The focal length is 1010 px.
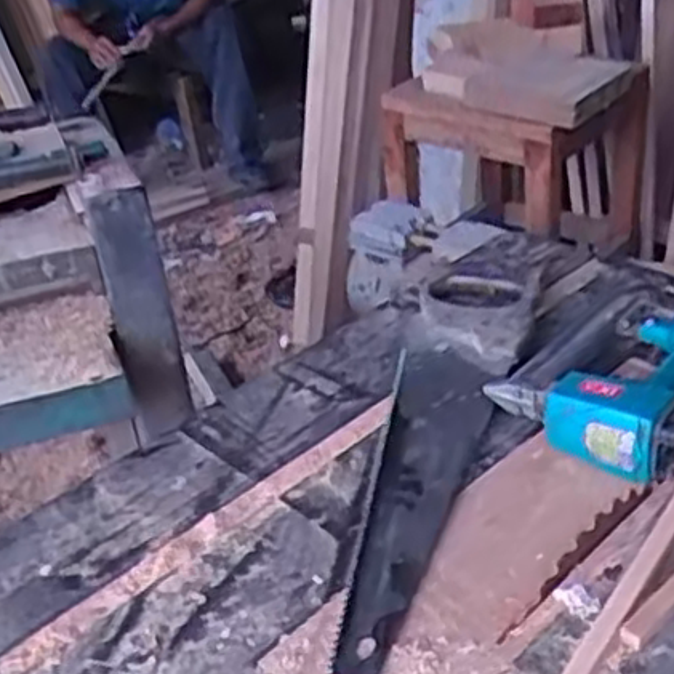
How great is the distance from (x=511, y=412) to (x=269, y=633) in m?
0.290

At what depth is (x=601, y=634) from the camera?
0.609m

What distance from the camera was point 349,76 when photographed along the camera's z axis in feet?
6.008

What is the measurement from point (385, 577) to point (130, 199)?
0.792 meters

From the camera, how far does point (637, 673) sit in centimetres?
59.7

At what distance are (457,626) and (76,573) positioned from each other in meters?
0.287

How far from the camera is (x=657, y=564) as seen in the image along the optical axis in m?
0.663

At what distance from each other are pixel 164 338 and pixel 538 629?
86.1 centimetres

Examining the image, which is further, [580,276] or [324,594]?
[580,276]

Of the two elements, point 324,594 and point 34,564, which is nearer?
point 324,594

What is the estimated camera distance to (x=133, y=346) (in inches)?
53.73

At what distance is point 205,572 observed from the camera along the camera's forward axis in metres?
0.728

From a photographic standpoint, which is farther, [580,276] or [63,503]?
[580,276]

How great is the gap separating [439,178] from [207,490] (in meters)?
1.770

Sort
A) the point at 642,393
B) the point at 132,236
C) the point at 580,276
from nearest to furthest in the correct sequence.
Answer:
the point at 642,393
the point at 580,276
the point at 132,236

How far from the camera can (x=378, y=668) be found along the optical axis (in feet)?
2.046

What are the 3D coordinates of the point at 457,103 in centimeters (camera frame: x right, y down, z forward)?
(20.6, -39.3, 176.2)

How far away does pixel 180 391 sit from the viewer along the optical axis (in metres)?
1.427

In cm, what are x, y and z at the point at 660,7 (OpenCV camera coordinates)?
(63.3, -64.0, 201.3)

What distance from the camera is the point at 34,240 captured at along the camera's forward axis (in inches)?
55.94

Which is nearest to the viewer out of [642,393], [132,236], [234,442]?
[642,393]

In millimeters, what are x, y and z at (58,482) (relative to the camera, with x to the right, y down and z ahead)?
(-604, 321, 2241)

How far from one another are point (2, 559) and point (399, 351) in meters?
0.391
